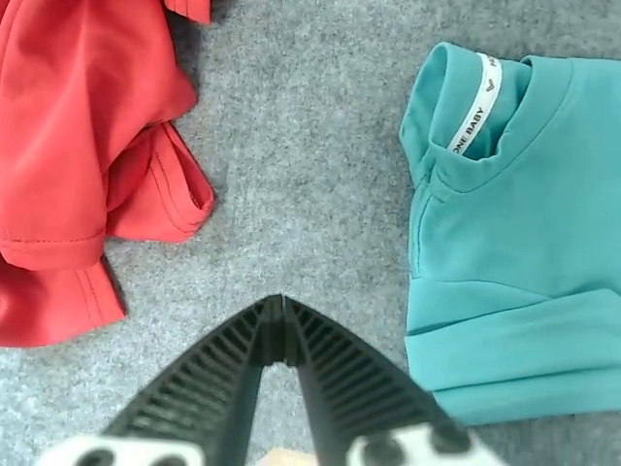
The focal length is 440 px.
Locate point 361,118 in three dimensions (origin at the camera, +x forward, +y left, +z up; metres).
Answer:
(0.238, -0.029, 0.062)

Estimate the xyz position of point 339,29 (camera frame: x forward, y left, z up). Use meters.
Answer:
(0.235, -0.016, 0.109)

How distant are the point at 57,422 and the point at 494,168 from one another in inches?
11.38

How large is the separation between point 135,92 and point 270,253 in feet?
0.349

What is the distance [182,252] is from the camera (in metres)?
0.251

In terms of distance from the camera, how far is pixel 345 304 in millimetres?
247

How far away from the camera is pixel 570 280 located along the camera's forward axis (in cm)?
23.1

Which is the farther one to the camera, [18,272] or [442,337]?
[18,272]

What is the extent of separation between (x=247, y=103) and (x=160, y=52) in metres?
0.050

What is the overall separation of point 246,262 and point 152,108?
9.4cm

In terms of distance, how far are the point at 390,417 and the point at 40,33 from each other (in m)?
0.207

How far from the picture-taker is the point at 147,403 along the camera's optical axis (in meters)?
0.087

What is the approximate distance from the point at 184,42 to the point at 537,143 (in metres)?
0.190

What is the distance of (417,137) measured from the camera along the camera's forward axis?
21.7 centimetres

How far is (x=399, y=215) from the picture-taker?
0.793 ft

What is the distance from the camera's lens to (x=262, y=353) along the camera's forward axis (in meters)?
0.117

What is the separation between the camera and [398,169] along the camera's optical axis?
239mm

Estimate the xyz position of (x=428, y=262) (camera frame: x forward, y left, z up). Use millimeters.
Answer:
(225, -62, -15)

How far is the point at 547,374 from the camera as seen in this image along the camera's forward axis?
0.231 m

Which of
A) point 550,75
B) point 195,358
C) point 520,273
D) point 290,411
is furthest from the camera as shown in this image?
point 290,411

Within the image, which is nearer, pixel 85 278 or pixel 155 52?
pixel 155 52

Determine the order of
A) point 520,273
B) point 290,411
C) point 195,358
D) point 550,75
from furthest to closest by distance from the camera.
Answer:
point 290,411, point 520,273, point 550,75, point 195,358

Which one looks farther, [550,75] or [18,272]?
[18,272]
